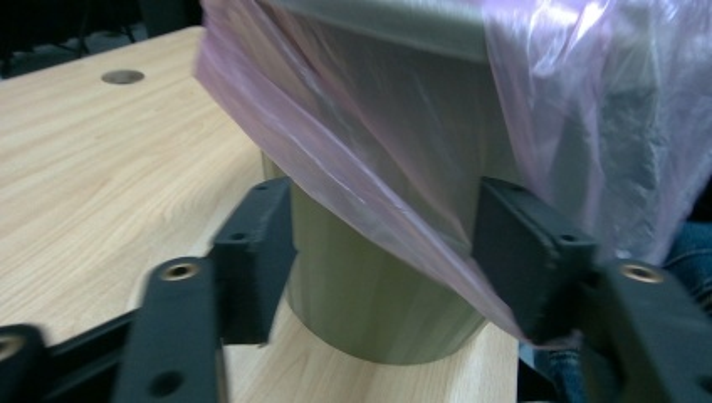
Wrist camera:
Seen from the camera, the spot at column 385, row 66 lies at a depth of 9 centimeters.
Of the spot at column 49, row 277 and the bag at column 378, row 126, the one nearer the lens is the bag at column 378, row 126.
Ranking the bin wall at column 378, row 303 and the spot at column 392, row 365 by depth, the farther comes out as the spot at column 392, row 365.
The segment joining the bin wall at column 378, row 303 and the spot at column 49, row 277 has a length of 22 centimeters.
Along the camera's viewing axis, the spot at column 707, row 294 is 22 centimeters out.
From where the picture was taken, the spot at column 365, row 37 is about 8 centimeters away.
